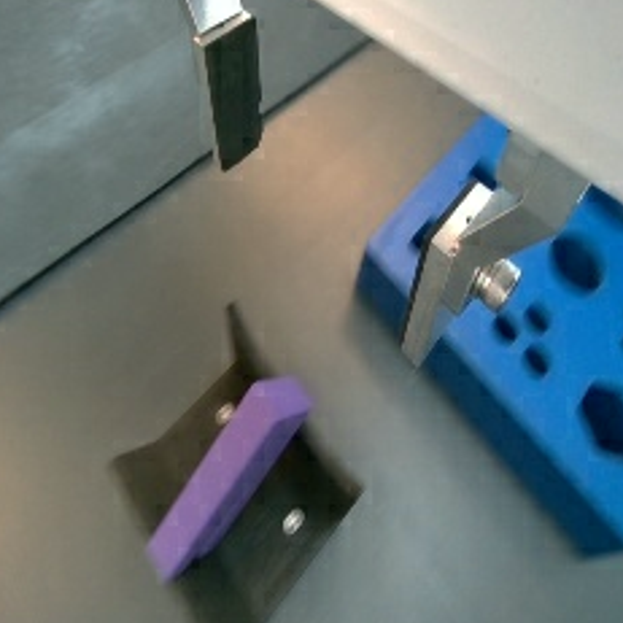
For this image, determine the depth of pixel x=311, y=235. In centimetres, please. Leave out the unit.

38.6

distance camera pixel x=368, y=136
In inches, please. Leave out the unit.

17.2

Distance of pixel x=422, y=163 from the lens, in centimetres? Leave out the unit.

43.1

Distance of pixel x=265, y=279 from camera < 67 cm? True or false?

true

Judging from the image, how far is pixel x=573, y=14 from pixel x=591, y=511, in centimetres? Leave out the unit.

28.7

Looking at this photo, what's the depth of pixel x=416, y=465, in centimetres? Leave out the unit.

31.9

